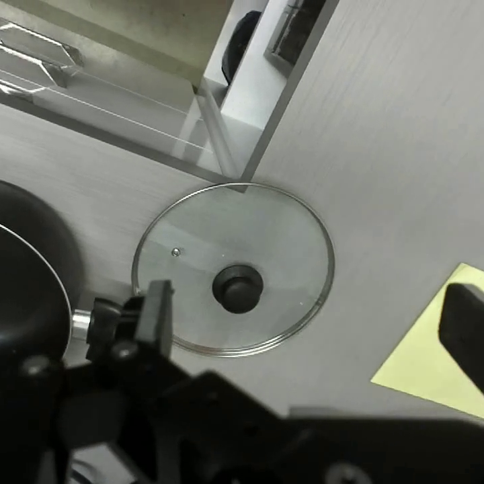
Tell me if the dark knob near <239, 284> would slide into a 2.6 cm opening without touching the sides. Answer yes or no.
No
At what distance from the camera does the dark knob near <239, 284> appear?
Roughly 57.1 cm
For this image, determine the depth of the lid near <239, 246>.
Roughly 59.4 cm
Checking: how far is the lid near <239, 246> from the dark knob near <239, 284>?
Roughly 5.0 cm
